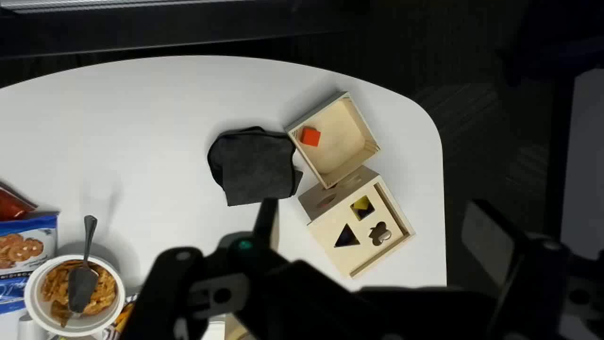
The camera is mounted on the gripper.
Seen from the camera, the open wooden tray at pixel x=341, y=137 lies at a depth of 0.69 m.
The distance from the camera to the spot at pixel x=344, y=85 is 0.67 m.
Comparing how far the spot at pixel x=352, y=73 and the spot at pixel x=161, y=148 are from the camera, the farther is the spot at pixel x=352, y=73.
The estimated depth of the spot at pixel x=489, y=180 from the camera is 1.66 m.
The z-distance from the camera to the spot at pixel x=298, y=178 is 0.66 m.
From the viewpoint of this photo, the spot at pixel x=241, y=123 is 0.65 m away.
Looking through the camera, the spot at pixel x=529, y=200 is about 1.73 m away.
